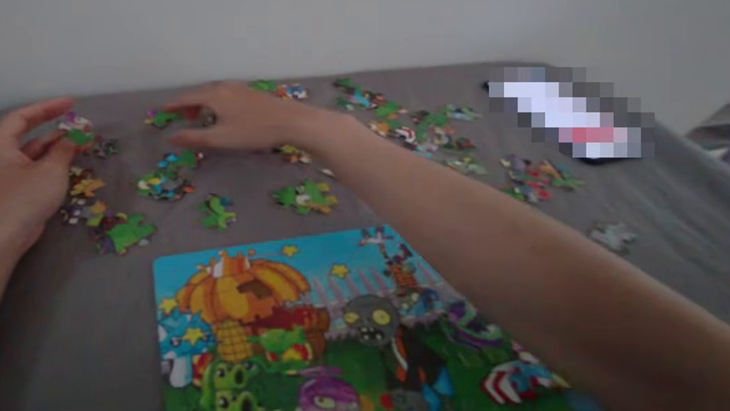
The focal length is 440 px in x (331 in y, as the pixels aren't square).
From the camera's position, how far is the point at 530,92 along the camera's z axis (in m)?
0.526

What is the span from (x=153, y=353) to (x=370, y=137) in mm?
215

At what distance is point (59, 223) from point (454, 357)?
28.7 centimetres

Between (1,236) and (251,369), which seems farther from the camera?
(251,369)

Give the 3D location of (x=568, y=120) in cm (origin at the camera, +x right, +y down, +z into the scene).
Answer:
(20.5, -12.3, 51.6)

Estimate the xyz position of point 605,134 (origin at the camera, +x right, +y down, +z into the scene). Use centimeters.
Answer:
(23.4, -10.1, 51.3)

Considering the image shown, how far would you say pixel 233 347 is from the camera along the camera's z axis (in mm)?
291

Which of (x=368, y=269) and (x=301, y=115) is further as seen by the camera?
(x=368, y=269)

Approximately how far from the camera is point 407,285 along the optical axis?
0.350 metres

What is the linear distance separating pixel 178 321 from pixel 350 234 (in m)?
0.146

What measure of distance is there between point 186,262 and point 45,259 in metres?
0.100

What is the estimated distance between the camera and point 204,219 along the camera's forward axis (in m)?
0.339

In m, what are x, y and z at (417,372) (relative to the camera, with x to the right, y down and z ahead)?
(0.024, 0.124, 0.317)

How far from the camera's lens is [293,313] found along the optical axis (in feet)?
1.034

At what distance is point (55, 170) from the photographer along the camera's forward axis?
0.263 m

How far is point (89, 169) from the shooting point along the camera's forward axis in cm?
33.2

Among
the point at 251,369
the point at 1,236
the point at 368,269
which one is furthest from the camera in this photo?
the point at 368,269

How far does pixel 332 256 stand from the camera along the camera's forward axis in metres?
0.350

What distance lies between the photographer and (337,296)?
332 millimetres

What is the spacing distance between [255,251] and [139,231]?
0.293 ft

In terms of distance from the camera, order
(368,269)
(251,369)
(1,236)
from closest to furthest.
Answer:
(1,236) → (251,369) → (368,269)

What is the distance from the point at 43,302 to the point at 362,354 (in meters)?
0.203

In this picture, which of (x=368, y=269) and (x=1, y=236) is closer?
(x=1, y=236)
